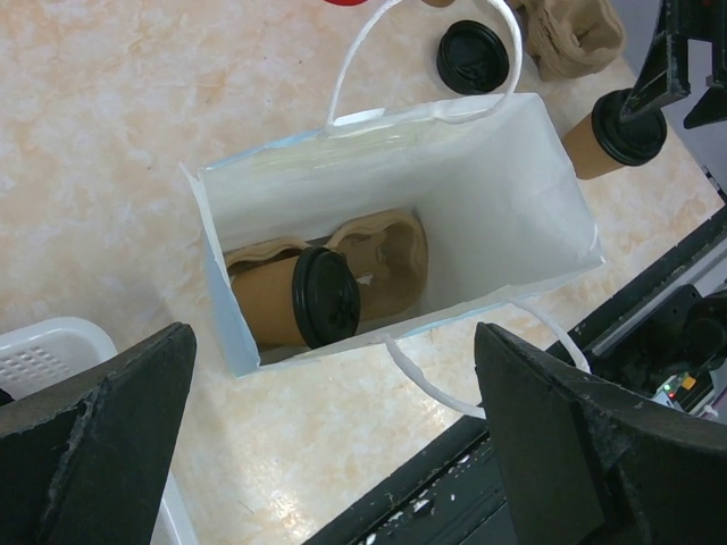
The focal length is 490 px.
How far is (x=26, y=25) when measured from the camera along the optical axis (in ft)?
1.601

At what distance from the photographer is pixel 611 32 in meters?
0.625

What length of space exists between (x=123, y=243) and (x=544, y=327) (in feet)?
1.552

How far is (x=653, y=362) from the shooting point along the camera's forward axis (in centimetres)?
59.2

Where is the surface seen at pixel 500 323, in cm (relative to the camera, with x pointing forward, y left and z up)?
(57.2, -15.6, -5.8)

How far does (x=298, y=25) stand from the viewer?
1.902 ft

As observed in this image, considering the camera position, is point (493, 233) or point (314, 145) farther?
point (493, 233)

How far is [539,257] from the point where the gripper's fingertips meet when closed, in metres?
0.231

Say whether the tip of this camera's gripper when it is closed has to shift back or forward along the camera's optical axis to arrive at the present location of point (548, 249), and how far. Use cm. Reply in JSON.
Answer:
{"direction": "forward", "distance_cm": 17.8}

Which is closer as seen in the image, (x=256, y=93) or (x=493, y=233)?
(x=493, y=233)

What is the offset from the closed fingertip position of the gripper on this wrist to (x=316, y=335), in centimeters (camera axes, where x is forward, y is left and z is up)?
(24.2, 2.9, -3.1)

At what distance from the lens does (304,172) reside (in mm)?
319

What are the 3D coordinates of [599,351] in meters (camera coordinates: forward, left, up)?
(0.600, -0.280, -0.094)

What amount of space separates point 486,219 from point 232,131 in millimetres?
301

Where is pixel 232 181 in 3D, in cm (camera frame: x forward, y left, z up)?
(28.7, 7.8, 5.4)

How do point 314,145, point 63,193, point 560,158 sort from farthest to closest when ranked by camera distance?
point 63,193 → point 560,158 → point 314,145

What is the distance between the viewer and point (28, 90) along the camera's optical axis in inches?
18.71

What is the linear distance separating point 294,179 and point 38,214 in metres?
0.299

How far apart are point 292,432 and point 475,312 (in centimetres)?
25.8

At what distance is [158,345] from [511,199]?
0.286 m

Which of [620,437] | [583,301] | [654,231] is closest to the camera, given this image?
[620,437]

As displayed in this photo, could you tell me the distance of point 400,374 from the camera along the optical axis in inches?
20.63

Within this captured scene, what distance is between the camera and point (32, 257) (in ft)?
1.456

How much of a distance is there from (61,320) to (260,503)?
0.247 metres

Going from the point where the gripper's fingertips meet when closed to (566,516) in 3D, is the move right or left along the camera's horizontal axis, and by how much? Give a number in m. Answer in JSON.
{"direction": "right", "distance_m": 0.047}

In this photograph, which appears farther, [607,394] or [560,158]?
[560,158]

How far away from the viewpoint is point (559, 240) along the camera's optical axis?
31.7 centimetres
